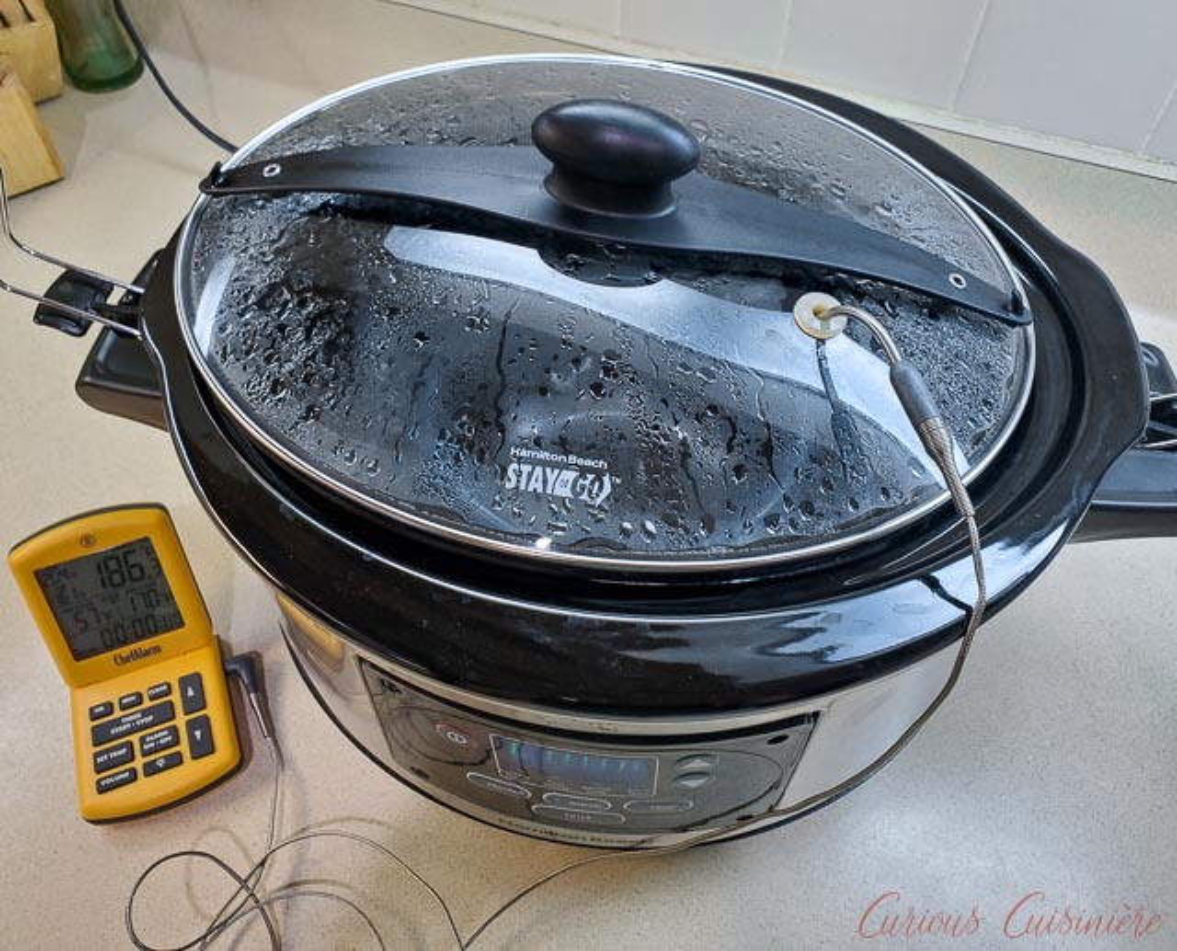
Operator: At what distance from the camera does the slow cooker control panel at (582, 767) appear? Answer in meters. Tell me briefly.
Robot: Maybe 0.616 m.
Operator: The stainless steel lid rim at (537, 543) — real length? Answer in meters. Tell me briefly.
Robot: About 0.298 m, I think.
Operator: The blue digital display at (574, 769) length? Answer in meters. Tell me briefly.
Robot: Best guess, 0.065 m.
